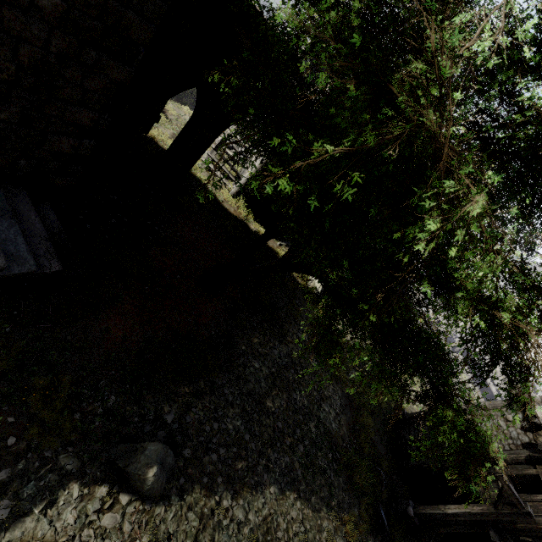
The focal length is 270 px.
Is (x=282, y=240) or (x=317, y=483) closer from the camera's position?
(x=317, y=483)

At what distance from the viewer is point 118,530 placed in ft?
15.5

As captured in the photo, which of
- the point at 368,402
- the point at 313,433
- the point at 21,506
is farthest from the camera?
the point at 368,402

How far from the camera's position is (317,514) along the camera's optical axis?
25.6ft

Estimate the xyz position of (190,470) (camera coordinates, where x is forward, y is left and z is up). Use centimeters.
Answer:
(606, 179, -446)

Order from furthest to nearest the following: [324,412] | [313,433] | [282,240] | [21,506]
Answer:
[282,240]
[324,412]
[313,433]
[21,506]

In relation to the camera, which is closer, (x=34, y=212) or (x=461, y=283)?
(x=461, y=283)

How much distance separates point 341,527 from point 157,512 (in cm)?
610

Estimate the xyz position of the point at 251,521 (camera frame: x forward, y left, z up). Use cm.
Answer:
(637, 47, -588)

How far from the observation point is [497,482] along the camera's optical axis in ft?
34.0

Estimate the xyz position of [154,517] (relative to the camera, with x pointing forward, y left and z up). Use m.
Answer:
(5.16, 2.22, -4.68)

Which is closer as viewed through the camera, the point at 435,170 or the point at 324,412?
the point at 435,170

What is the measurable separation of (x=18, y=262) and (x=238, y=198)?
35.4ft

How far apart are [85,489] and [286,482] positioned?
17.0 ft

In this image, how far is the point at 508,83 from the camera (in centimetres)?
385

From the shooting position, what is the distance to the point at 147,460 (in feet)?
16.1

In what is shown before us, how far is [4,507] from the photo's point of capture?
402 cm

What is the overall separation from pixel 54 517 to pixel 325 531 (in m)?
6.94

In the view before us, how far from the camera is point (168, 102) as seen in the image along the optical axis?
16.3 m

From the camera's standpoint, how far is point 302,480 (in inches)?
319

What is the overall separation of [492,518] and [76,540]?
1175cm

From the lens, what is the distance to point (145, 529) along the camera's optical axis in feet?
16.3

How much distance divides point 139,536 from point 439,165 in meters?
7.26
